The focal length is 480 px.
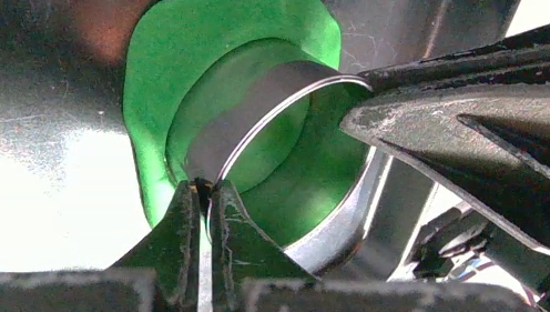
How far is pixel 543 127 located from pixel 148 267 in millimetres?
125

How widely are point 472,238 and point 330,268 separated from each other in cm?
19.2

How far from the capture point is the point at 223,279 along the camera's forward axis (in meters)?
0.076

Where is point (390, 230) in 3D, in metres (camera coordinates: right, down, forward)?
(0.067, 0.044, 0.297)

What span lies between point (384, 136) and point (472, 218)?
294 mm

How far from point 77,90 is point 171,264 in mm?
63

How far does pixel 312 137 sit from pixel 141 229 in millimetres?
71

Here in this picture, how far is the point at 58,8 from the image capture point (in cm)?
10.3

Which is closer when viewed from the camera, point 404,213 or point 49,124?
point 49,124

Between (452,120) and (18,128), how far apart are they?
126 mm

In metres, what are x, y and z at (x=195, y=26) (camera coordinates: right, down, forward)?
(-0.022, -0.036, 0.129)

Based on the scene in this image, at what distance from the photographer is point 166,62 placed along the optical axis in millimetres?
130

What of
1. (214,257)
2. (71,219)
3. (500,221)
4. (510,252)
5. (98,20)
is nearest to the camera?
(214,257)

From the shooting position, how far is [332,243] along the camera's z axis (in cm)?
28.7

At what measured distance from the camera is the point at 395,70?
0.522 feet

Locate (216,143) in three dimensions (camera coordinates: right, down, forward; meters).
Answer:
(-0.016, -0.003, 0.131)

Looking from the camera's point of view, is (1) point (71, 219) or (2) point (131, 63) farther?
(1) point (71, 219)

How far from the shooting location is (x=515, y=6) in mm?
213

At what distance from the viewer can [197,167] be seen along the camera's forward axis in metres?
0.136

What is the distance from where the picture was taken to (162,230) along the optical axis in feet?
0.321

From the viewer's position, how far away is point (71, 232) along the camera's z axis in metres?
0.148

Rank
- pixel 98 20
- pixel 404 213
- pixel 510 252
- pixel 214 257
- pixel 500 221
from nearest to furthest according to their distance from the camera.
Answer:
1. pixel 214 257
2. pixel 98 20
3. pixel 500 221
4. pixel 404 213
5. pixel 510 252

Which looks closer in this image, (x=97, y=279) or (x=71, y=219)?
(x=97, y=279)
